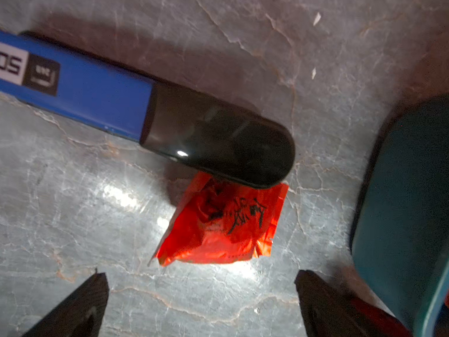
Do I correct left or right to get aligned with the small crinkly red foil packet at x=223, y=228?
right
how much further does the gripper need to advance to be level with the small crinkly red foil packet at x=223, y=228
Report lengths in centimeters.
1.3
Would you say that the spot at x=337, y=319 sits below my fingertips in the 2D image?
yes
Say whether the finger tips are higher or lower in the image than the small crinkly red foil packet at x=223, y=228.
lower
